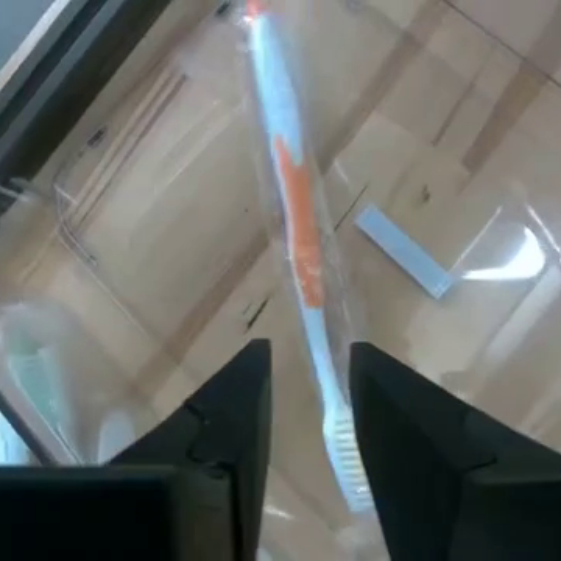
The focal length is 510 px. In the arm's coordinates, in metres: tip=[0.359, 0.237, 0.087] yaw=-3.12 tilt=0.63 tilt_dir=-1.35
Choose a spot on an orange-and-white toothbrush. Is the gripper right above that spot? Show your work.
Orange-and-white toothbrush: at (296, 234)
Going straight down, the gripper lands at: (321, 390)
Error right in the picture ≈ -0.007 m
Error up in the picture ≈ 0.053 m
Picture right, in the arm's axes = (cos(yaw), sin(yaw)) = (cos(-3.12), sin(-3.12)) = (-1.000, -0.022)
Picture up, in the arm's axes = (-sin(yaw), cos(yaw)) = (0.022, -1.000)
Move = error right · picture right + error up · picture up = -0.007 · (-1.000, -0.022) + 0.053 · (0.022, -1.000) = (0.008, -0.053) m
New position = tip + move = (0.359, 0.237) + (0.008, -0.053) = (0.367, 0.184) m
Distance to move = √(0.008² + (-0.053)²) = 0.054 m
Lined up (within 0.02 m)? 0.054 ≥ 0.02, so no
